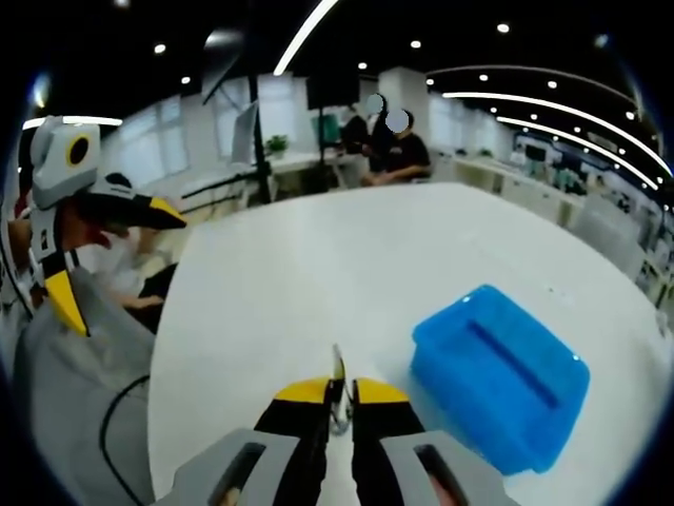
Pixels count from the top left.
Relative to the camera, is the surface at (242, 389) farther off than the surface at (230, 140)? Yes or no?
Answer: No
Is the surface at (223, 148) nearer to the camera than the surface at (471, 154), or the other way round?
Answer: The surface at (223, 148)
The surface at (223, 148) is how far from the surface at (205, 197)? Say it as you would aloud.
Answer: Ninety-seven centimetres
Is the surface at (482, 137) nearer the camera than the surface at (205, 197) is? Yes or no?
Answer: No
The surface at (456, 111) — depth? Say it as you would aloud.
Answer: Three hundred sixty-seven centimetres
